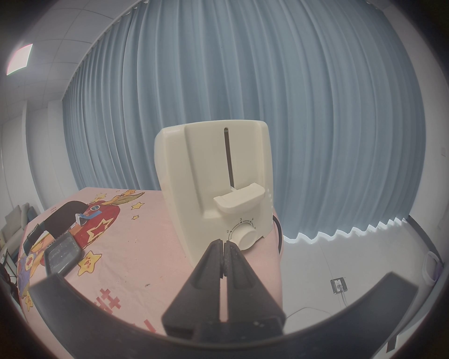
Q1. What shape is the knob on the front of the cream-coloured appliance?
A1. The knob is round.

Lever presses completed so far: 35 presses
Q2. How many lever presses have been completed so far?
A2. 35 presses

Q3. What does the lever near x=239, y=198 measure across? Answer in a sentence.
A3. Side to side, the width of the lever near x=239, y=198 is about 2.2 centimeters.

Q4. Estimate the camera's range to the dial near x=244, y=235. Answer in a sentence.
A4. The dial near x=244, y=235 has a depth from the camera of 12.0 centimeters.

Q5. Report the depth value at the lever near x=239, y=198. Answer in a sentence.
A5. From the look of it, the lever near x=239, y=198 is 10.7 centimeters from the camera.

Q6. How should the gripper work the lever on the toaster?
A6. Press it straight down gently from above.

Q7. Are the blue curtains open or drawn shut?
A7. The blue curtains are drawn shut.

